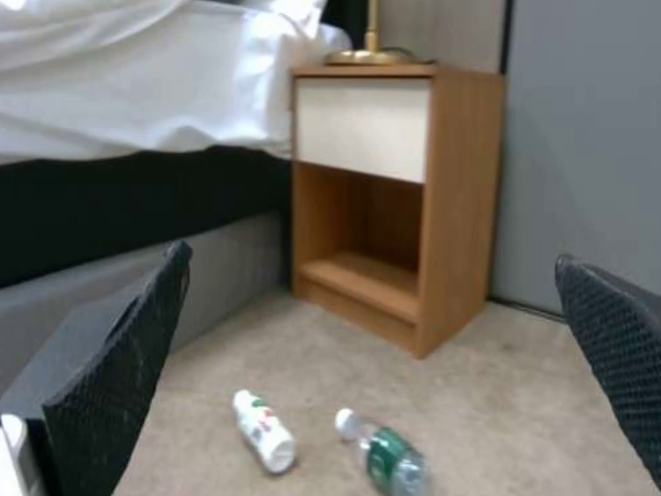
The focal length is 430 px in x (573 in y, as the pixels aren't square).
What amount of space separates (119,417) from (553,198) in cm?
109.4

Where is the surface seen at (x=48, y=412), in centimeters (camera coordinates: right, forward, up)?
(-4.8, 7.2, -2.1)

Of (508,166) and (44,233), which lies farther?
(508,166)

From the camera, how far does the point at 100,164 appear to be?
727 mm

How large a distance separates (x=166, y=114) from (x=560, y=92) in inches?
33.19

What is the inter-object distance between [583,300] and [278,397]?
2.313 ft

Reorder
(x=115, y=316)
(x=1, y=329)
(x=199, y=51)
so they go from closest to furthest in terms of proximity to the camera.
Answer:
(x=115, y=316), (x=1, y=329), (x=199, y=51)

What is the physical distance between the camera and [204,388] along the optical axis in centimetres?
79.1

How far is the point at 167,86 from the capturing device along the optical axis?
768 millimetres

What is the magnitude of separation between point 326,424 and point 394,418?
0.116 meters

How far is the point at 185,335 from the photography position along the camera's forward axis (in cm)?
92.5

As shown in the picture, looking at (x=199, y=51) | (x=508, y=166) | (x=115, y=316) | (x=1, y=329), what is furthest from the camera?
(x=508, y=166)

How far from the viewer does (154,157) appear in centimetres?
79.9

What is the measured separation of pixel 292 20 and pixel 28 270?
63.8cm

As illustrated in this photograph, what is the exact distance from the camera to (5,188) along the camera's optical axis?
63.1 centimetres

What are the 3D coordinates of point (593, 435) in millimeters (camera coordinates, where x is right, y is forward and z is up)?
(431, 677, -231)

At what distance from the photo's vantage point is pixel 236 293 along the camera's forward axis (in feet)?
3.452

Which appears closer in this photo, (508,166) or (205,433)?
(205,433)

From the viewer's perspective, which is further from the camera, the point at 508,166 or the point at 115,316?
the point at 508,166

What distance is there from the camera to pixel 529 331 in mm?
987

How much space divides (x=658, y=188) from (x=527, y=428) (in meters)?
0.522

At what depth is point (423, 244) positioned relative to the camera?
33.04 inches

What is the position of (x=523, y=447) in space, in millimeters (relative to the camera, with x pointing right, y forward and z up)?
(303, 651, -236)
